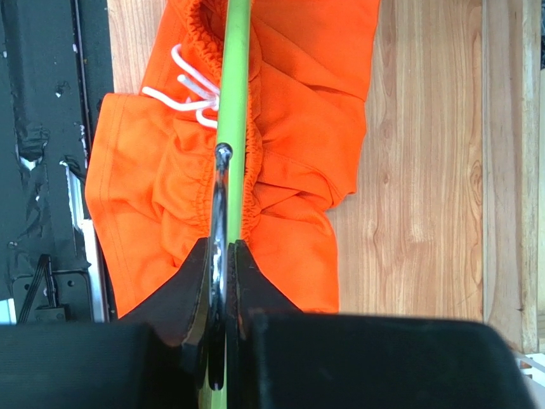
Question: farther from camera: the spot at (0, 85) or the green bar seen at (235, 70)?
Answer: the spot at (0, 85)

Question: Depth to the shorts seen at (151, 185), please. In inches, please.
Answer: approx. 14.4 in

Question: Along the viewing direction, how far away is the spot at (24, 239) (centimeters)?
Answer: approx. 35.6 cm

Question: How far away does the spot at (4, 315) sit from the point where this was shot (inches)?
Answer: approx. 14.2 in

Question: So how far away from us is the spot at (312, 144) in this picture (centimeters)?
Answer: approx. 36.6 cm

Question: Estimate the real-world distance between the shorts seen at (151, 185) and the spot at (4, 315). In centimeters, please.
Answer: approx. 19.2 cm

